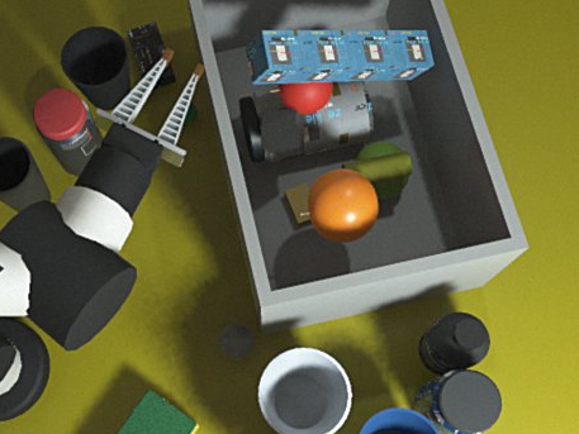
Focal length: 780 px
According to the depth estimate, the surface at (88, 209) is 0.652 m from the camera.
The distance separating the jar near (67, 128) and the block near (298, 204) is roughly 0.279 m.
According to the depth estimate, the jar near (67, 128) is 0.833 m from the camera.
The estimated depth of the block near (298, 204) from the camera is 0.929 m.
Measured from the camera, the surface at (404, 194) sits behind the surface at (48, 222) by 0.320 m.
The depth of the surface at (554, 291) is 0.926 m.
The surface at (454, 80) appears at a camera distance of 0.826 m.
